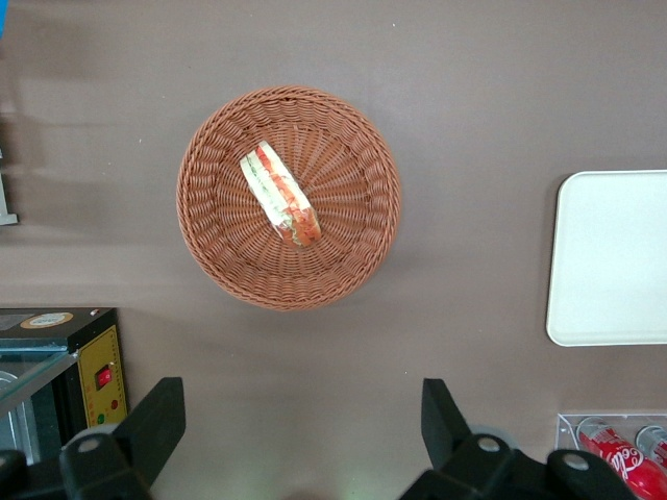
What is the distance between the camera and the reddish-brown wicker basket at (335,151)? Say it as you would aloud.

Twenty-two inches

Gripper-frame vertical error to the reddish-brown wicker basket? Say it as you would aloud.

Up five inches

